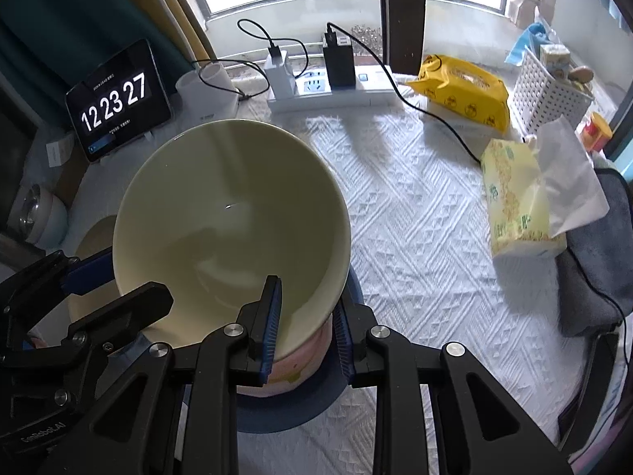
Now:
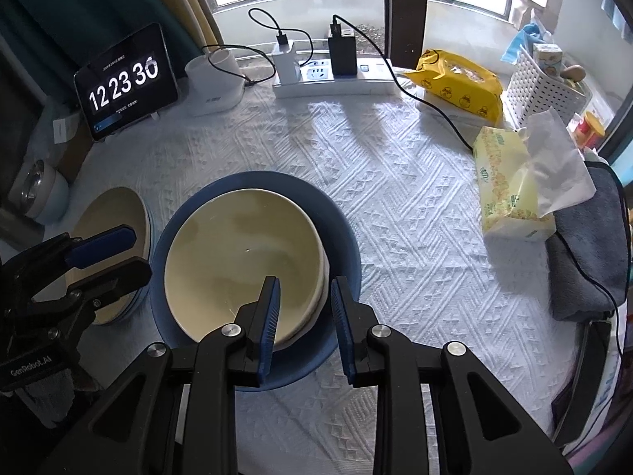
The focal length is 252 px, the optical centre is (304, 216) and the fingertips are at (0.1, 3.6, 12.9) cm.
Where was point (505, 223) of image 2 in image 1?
[515, 245]
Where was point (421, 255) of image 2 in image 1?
[429, 281]
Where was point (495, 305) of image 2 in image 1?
[503, 328]
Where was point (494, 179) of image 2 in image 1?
[504, 198]
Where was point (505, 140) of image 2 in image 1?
[515, 154]
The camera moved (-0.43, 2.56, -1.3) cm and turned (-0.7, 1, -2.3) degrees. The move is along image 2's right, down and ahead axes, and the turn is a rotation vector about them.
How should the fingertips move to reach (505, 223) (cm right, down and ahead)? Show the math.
Same point in image 1: (515, 245)
Lens distortion: too large to triangulate
Estimated depth: about 18.6 cm
Right of the camera: about 19.3 cm
Down from the camera: about 0.6 cm
From the fingertips = (right, down, depth) - fingertips = (19.3, 0.6, 18.6) - (0.1, 3.6, 12.9) = (19.2, -3.0, 5.7) cm
Between the fingers? no
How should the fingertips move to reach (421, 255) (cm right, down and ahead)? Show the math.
Same point in image 1: (429, 281)
Lens distortion: too large to triangulate
Estimated depth: about 22.9 cm
Right of the camera: about 11.6 cm
Down from the camera: about 3.8 cm
From the fingertips = (right, down, depth) - fingertips = (11.6, 3.8, 22.9) - (0.1, 3.6, 12.9) = (11.5, 0.2, 10.0) cm
Between the fingers? no
